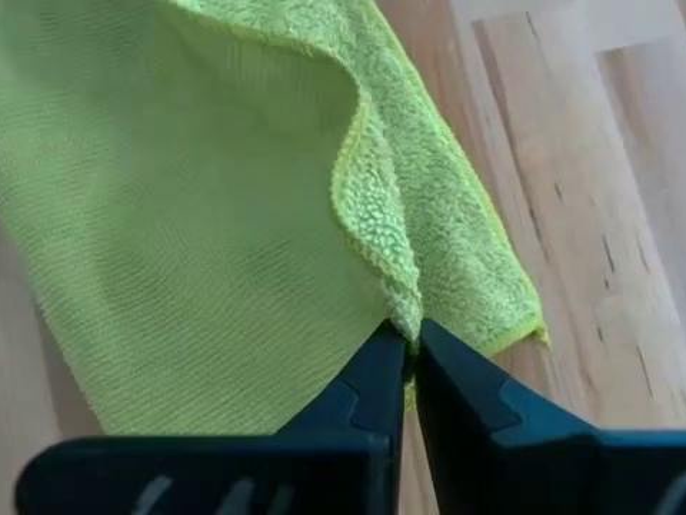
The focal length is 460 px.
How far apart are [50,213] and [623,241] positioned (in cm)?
20.2

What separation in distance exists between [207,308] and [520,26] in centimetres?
15.9

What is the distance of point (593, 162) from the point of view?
6.84 inches

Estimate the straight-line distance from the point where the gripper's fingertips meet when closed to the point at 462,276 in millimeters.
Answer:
46

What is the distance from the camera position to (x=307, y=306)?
14.6 centimetres

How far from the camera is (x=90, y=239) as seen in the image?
0.154 m

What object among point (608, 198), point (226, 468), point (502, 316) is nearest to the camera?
point (226, 468)

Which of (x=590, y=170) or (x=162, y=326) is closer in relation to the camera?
(x=162, y=326)

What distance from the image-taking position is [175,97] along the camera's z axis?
16.2 cm

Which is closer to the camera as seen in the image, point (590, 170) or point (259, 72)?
point (259, 72)

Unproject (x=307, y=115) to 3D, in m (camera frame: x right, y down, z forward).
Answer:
(-0.011, -0.045, 0.148)

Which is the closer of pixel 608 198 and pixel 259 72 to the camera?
pixel 259 72

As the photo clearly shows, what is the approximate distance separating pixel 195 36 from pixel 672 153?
183 mm

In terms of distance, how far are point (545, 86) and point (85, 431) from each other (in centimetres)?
20.4

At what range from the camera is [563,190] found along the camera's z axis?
6.76 inches

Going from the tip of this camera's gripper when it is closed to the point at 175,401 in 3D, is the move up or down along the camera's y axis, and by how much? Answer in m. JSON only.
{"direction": "down", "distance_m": 0.025}

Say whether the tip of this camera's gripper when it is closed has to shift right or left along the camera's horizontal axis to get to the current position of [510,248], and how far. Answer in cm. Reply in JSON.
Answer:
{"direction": "right", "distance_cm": 4.2}

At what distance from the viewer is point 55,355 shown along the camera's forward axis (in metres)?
0.154

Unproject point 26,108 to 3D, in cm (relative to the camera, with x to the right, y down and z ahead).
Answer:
(-10.6, -5.0, 16.0)

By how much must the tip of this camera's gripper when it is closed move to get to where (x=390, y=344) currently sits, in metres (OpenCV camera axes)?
(-0.006, -0.002, -0.020)

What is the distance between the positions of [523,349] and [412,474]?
58mm

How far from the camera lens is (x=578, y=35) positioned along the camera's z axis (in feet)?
0.592

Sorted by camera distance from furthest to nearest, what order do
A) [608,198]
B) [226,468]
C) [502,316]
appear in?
[608,198] → [502,316] → [226,468]

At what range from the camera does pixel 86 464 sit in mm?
36

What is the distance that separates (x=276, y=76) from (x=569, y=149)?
112mm

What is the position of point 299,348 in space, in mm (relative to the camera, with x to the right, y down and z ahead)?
(-13, 28, 145)

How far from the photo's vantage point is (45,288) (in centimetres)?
15.0
